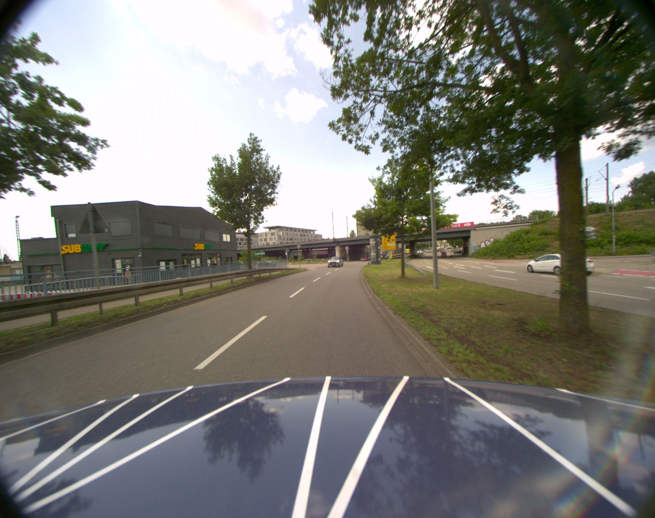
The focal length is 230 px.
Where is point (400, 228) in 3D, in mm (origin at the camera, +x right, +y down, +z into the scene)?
(4601, -2150, 14784)

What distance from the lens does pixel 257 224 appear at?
15876 millimetres

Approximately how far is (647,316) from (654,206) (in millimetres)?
63276

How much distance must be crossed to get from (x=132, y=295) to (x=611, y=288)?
64.1 feet

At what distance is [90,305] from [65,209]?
22132mm

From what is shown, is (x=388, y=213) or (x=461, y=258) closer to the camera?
(x=388, y=213)

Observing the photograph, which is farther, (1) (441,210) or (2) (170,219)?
(2) (170,219)

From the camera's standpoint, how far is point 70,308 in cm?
503

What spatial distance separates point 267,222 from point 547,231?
47.2 metres

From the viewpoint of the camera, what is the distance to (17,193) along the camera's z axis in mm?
4941

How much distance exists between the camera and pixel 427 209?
40.3 feet

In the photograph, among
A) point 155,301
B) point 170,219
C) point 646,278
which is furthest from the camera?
point 170,219

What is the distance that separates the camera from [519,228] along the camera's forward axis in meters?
45.4

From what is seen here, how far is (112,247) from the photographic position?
1933 centimetres

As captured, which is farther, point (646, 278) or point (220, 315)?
point (646, 278)

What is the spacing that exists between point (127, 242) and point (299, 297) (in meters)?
18.4

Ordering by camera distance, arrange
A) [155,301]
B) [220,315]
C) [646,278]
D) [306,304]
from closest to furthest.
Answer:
[220,315], [306,304], [155,301], [646,278]

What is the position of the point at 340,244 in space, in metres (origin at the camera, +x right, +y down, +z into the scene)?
(3.58, -5.41, 72.31)

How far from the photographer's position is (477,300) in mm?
8243

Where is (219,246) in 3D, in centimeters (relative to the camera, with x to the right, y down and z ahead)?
(-1493, -201, 3135)

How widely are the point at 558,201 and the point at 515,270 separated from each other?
24.5m

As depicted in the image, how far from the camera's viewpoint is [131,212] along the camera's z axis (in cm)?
1909

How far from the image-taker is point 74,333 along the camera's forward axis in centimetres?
484
